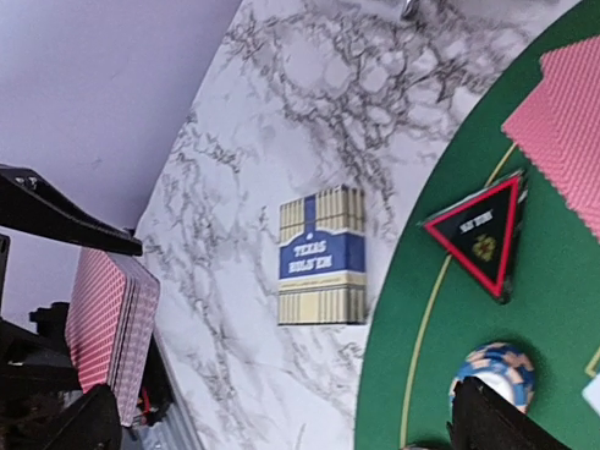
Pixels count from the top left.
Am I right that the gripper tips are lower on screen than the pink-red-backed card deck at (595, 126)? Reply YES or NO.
YES
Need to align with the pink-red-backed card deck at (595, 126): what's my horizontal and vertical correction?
6.1 inches to the right; 1.8 inches up
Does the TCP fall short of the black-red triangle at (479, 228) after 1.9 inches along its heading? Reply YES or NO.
YES
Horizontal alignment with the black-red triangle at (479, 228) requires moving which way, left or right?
Right
